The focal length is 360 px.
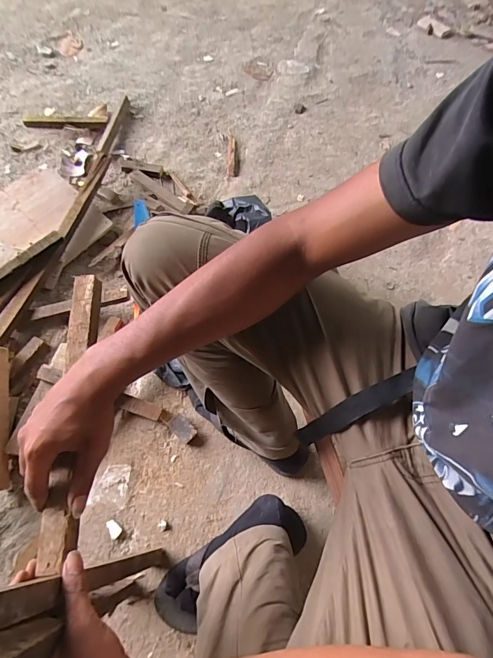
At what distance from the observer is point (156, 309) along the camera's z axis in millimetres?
367

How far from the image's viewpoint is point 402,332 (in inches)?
17.29

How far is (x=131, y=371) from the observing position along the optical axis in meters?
0.362

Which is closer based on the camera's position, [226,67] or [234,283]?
[234,283]

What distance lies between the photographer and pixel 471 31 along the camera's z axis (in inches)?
57.33

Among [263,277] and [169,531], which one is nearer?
[263,277]

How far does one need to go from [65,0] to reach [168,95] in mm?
761

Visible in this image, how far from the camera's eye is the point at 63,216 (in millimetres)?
967

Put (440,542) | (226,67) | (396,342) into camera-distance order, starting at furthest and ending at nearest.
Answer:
(226,67) → (396,342) → (440,542)

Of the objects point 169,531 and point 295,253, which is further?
point 169,531

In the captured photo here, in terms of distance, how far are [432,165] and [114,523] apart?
0.727m

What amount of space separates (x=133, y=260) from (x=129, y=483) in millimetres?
475

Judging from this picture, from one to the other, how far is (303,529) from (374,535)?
0.341m

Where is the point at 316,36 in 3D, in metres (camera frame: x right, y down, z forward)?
(0.271, -1.125, 1.401)

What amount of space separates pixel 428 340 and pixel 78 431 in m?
0.372

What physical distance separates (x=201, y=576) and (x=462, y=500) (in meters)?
0.396

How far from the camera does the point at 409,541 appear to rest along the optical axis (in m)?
0.337

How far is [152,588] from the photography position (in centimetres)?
62.4

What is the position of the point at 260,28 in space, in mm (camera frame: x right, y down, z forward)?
(56, -1166, 1418)

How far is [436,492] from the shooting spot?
0.357m

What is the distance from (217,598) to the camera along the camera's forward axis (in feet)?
1.570

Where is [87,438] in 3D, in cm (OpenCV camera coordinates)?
(-15.5, 10.7, 35.7)

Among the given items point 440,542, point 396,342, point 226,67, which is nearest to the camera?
point 440,542
